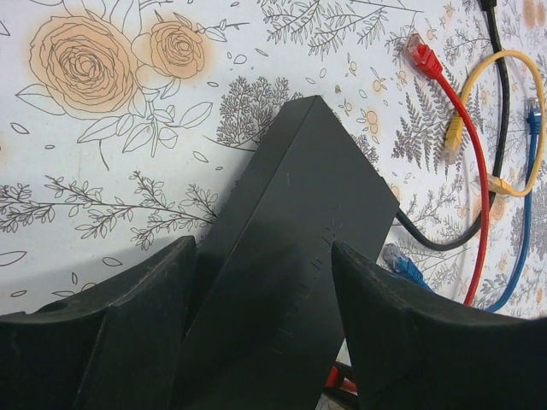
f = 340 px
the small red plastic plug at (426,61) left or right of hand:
Right.
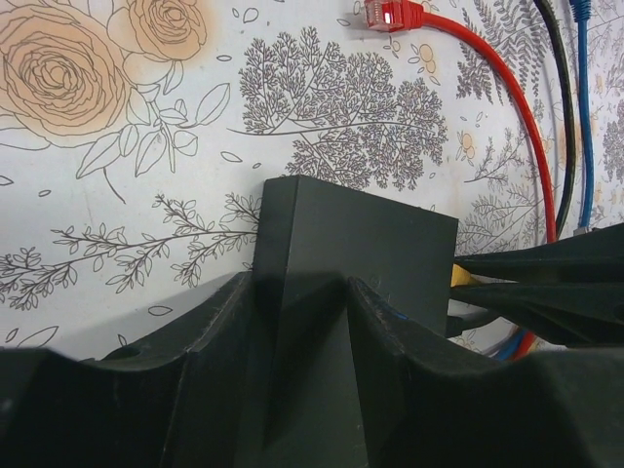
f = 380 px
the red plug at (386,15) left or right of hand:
Right.
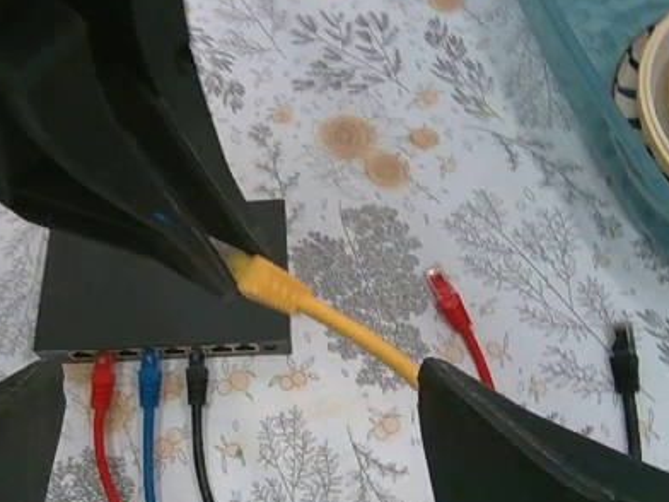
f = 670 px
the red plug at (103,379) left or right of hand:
Left.
